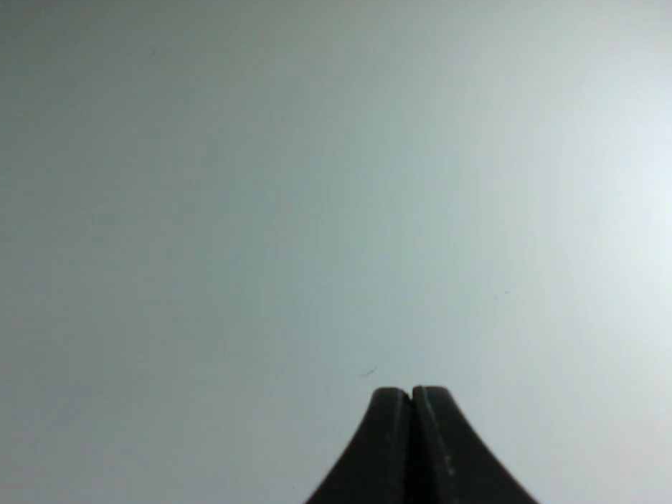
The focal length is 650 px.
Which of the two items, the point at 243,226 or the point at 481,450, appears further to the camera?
the point at 243,226

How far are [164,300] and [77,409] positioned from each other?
0.075 meters

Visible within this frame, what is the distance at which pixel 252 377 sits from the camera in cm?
38.7

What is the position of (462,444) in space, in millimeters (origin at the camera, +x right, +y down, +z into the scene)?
(18, 27, 90)

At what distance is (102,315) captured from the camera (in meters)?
0.392

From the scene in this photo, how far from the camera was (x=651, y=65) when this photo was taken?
1.594 ft

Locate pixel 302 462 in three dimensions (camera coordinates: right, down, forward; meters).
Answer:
(-0.019, 0.120, 0.372)

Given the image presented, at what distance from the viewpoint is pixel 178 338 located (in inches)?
15.41

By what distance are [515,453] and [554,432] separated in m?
0.030

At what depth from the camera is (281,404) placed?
383 mm

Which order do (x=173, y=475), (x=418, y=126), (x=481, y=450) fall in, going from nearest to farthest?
(x=481, y=450) < (x=173, y=475) < (x=418, y=126)

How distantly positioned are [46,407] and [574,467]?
308 mm

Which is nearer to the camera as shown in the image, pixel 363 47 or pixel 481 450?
pixel 481 450

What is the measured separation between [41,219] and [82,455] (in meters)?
0.143

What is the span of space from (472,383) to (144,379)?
0.636 feet

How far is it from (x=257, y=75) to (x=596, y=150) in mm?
246

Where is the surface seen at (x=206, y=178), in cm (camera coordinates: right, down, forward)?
(-8.2, -4.7, 42.6)

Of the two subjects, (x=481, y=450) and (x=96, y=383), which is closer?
(x=481, y=450)

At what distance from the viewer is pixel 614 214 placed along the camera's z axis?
1.453ft

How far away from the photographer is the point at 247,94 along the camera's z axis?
45.0cm

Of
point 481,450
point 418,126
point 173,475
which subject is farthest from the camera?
point 418,126

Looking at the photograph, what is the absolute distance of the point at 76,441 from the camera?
36.9cm

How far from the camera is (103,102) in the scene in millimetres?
440
